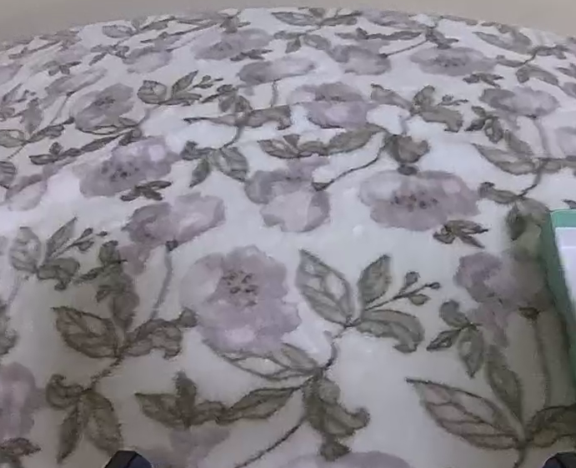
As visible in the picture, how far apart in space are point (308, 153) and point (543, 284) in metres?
0.18

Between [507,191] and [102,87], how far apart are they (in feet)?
1.24

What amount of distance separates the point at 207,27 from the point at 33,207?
28.0cm

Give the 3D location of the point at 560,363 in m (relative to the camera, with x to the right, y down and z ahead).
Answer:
(0.143, 0.065, 0.236)

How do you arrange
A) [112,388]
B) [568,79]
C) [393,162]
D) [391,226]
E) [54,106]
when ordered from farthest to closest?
[54,106] → [568,79] → [393,162] → [391,226] → [112,388]

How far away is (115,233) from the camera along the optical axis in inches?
13.02

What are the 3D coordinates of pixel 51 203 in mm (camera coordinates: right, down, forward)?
(-179, -28, 359)

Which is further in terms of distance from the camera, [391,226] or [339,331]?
[391,226]

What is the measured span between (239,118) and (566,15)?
0.40m

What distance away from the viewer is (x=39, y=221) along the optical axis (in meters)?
0.35

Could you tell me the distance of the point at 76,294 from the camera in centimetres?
29.9

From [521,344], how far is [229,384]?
0.15 m

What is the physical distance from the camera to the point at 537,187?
0.32m

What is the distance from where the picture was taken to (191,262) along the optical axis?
0.31m

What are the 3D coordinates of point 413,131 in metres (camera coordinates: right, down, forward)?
(0.090, -0.077, 0.367)

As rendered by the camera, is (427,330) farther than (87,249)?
No

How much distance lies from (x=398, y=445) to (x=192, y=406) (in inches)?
4.04

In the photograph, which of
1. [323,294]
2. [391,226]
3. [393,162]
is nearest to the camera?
[323,294]

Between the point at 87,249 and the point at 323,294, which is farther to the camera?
the point at 87,249

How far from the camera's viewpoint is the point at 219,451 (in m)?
0.23

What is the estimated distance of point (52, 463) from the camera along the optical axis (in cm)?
22.6

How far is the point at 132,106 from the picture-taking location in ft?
1.43

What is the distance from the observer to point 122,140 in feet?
1.31
